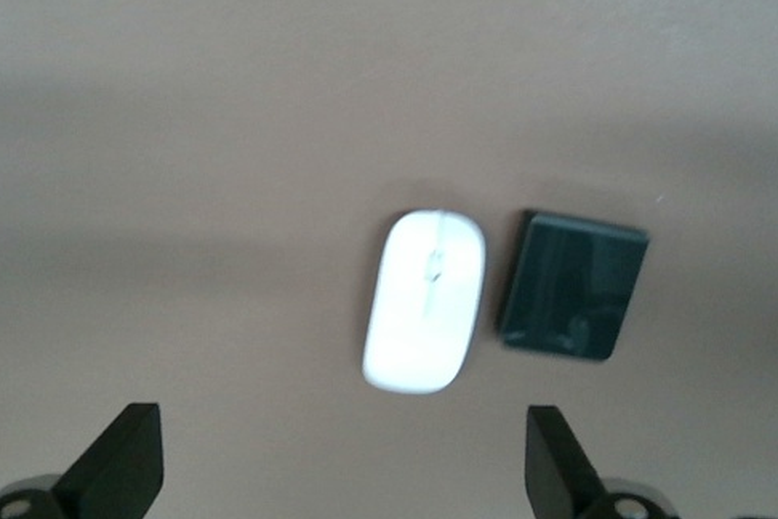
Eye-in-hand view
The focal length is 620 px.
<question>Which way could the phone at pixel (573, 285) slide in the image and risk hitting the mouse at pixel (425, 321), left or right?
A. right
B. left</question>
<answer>B. left</answer>
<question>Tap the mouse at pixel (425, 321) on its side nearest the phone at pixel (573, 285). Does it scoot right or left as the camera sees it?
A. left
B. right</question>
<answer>A. left</answer>
